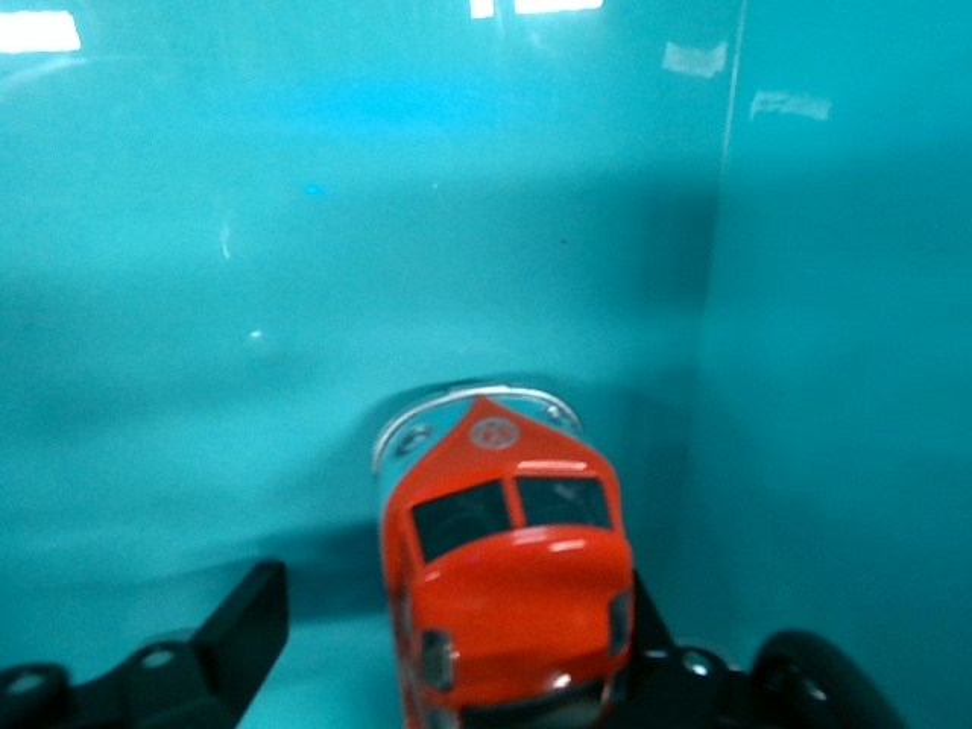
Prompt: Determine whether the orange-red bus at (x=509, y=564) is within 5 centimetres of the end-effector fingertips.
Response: no

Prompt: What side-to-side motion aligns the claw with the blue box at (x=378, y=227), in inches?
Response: 0.5 to the left

